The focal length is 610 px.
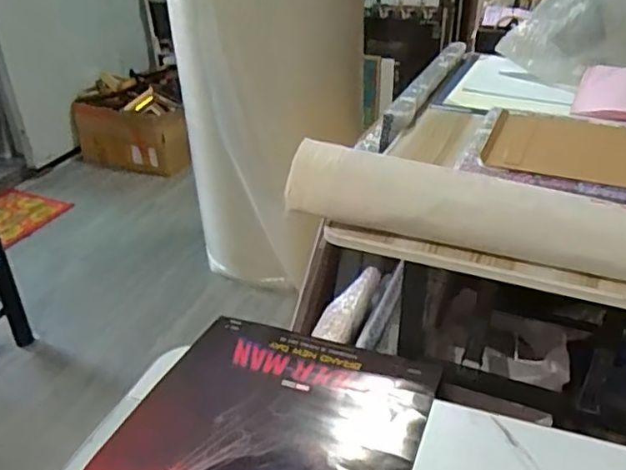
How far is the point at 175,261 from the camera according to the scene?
6.772 ft

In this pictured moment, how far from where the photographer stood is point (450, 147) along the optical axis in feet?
3.526

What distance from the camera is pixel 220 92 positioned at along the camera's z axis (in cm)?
164.9

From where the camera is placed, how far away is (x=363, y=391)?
27.61 inches

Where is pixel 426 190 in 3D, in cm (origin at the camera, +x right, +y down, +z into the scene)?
(13.7, -5.4, 73.4)

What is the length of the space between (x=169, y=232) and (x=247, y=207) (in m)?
0.413

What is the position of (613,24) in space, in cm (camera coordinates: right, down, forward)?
(69.9, -48.9, 140.3)

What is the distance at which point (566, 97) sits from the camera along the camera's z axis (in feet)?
4.160

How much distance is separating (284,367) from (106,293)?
4.595ft

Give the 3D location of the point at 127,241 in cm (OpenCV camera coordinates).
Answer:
(-66.1, 2.2, 218.8)

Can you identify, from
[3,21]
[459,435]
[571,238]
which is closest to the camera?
[459,435]

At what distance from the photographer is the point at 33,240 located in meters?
2.253

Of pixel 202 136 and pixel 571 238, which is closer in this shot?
pixel 571 238

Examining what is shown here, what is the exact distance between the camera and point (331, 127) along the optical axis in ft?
6.016

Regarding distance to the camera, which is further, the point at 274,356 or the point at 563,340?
the point at 563,340

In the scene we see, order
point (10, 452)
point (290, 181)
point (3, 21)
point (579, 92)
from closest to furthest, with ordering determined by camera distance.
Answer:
point (290, 181)
point (579, 92)
point (10, 452)
point (3, 21)

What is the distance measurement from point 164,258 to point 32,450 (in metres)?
0.803

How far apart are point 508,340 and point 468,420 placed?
439 mm

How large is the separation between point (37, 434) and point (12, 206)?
52.71 inches

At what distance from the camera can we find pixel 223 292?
1.940 metres

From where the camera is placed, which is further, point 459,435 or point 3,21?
point 3,21

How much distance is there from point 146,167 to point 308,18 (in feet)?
4.421

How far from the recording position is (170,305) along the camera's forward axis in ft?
6.111
